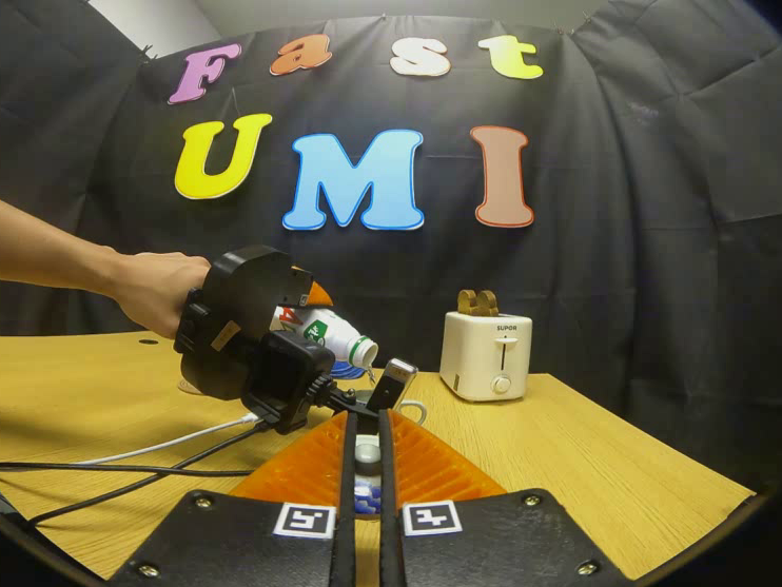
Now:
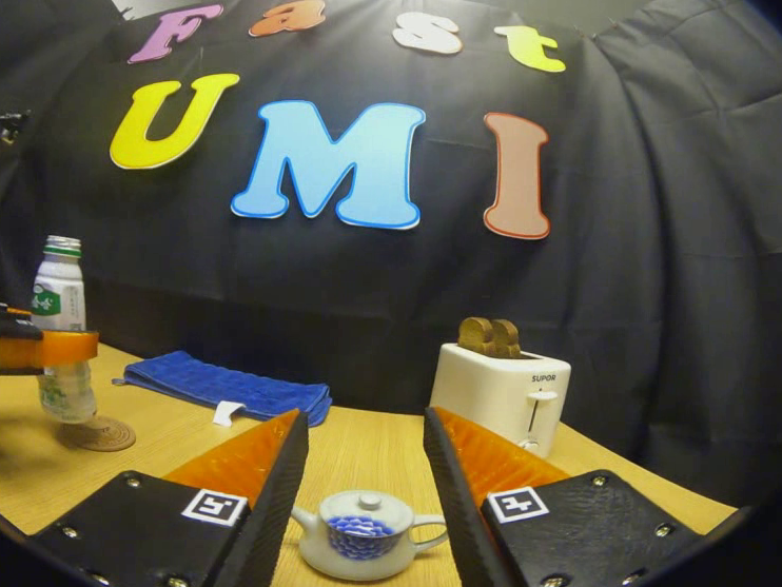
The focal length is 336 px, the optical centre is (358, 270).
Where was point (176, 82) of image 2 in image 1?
[219, 123]
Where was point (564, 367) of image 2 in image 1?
[526, 320]
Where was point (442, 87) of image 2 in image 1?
[435, 108]
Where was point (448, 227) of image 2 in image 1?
[447, 223]
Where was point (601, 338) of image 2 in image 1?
[585, 305]
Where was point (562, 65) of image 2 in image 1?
[540, 70]
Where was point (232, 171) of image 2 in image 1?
[279, 195]
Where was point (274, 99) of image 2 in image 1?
[303, 134]
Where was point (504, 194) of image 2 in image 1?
[491, 193]
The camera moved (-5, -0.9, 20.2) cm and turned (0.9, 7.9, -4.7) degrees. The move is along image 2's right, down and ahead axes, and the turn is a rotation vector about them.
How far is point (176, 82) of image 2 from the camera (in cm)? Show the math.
Match in image 1: (219, 123)
Lens distortion: too large to triangulate
Estimated depth ~ 62.5 cm
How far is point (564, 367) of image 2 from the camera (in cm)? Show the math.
Match in image 1: (526, 320)
Lens distortion: too large to triangulate
Estimated depth ~ 32.2 cm
